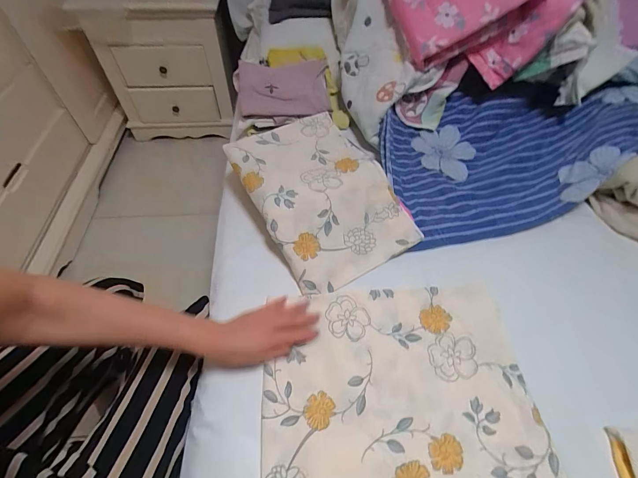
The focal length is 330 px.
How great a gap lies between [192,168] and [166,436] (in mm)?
1181

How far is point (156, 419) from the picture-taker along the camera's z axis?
0.478 metres

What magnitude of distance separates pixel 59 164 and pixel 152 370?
3.923 ft

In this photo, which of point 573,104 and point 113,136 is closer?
point 573,104

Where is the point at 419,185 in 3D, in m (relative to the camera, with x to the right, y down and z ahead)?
(0.238, -0.126, 0.780)

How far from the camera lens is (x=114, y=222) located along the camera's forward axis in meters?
1.348

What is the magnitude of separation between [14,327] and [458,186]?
2.671ft

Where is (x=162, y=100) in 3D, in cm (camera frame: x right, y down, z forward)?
(-67.1, -59.4, 140.7)

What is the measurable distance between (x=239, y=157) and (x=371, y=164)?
287mm

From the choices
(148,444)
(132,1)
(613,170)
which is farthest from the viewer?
(132,1)

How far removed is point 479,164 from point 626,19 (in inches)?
34.34

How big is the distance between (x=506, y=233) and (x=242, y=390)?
60.6 cm

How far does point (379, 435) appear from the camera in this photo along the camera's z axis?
47.4 cm

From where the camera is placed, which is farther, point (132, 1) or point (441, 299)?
point (132, 1)

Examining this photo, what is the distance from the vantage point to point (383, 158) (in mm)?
773

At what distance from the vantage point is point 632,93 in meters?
0.887

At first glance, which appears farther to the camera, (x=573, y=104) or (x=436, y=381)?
(x=573, y=104)

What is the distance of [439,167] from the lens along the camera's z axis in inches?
32.40

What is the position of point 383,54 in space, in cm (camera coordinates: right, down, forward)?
(16.9, -47.9, 85.2)

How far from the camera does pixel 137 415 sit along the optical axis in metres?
0.472

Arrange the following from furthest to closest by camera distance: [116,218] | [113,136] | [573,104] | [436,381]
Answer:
[113,136]
[116,218]
[573,104]
[436,381]

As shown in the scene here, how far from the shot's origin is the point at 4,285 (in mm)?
328

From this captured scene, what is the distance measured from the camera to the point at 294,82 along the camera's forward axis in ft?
2.787
